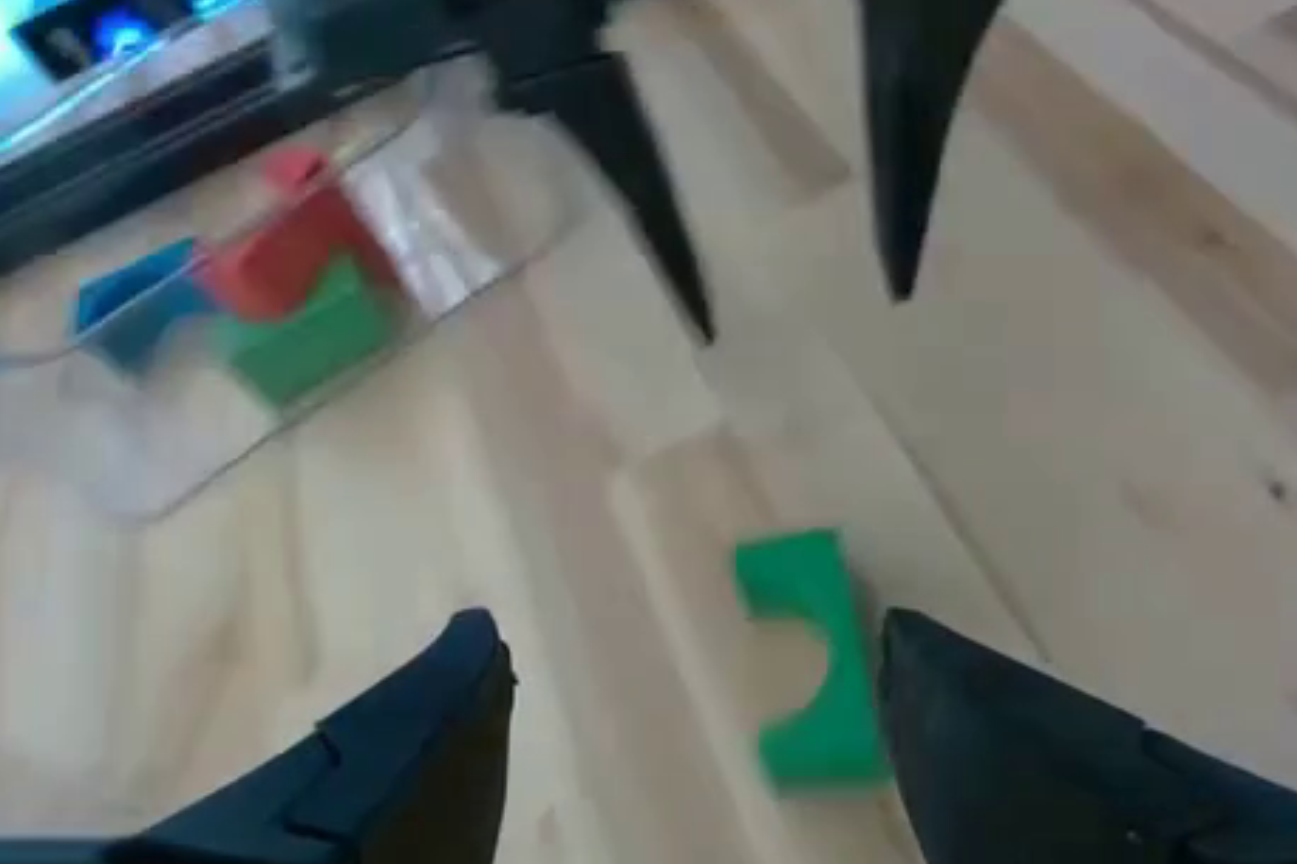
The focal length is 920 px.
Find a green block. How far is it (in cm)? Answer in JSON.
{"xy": [290, 355], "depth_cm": 35.5}
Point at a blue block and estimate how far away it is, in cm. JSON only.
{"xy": [131, 335], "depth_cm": 40.8}
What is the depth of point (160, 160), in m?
0.481
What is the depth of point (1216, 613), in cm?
22.9
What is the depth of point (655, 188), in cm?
20.6
